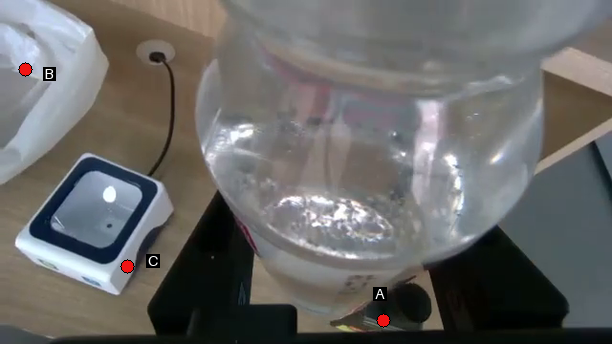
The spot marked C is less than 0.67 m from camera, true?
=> Yes.
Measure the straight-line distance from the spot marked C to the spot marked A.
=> 0.253 m.
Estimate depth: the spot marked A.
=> 0.275 m.
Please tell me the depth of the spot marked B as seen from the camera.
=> 0.399 m.
